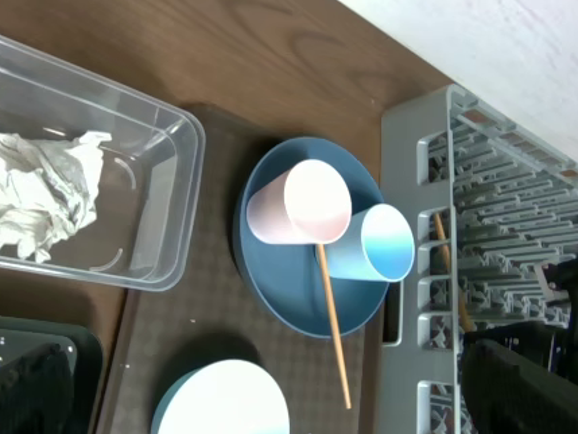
How far is the surface at (262, 179) from me, looking through this camera? Give it in inches.
Answer: The depth is 17.1 in.
How far is the surface at (232, 251) from me, looking through this camera? Give it in inches.
Answer: The depth is 17.0 in.
How far is the surface at (330, 59) from me, looking through this camera? Give it in inches.
Answer: The depth is 22.5 in.
How far is the surface at (329, 271) from me, looking through this camera? Give it in inches.
Answer: The depth is 18.7 in.
How far is the surface at (431, 35) from me, looking through this camera? Give it in inches.
Answer: The depth is 25.7 in.
